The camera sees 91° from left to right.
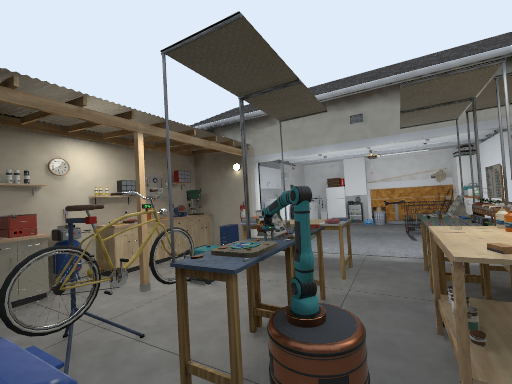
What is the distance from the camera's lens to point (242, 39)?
156.4 centimetres

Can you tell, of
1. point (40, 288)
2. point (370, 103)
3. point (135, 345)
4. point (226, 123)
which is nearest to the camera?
point (135, 345)

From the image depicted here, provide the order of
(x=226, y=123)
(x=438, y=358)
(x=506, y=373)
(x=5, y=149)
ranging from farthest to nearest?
(x=226, y=123) > (x=5, y=149) > (x=438, y=358) > (x=506, y=373)

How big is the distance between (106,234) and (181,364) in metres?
3.649

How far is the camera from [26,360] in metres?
0.590

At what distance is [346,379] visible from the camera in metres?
1.300

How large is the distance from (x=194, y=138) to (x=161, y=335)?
3.288 metres

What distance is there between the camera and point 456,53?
4.743 metres

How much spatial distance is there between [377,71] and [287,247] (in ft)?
19.712

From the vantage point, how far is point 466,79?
2331mm

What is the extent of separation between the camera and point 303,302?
5.095ft

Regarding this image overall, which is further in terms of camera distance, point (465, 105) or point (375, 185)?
point (375, 185)

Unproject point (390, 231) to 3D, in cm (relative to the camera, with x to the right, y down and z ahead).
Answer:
(411.1, 120.7, 767.3)

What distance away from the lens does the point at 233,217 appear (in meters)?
6.386

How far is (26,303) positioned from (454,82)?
5.646m

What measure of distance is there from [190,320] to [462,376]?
2.237m

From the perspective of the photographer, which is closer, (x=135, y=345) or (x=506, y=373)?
(x=506, y=373)

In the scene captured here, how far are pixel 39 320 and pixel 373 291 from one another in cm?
390.7

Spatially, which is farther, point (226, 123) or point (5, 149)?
point (226, 123)

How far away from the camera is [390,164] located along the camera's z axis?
31.827 ft

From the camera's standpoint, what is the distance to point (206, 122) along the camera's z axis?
264.69 inches

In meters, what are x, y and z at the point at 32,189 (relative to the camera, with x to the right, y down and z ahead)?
(-3.468, -0.039, 3.895)

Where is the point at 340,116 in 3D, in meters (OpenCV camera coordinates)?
(1.709, -1.527, 5.079)
